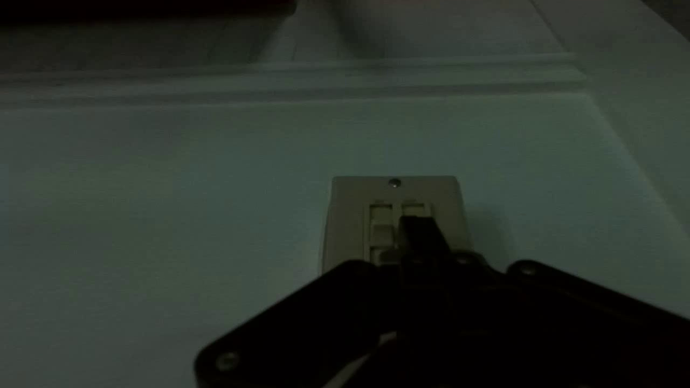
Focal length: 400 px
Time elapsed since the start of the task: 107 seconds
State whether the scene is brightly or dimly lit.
The scene is dimly lit.
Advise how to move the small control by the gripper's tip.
Push gently along its slot
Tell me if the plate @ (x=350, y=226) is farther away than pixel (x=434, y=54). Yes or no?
No.
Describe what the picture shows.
A dark gripper reaches toward a beige switch plate with two small controls on a pale panel in low light.
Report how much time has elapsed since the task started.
107 seconds have elapsed since the task started.
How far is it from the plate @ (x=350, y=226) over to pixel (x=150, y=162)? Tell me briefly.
Looks like 19.0 cm.
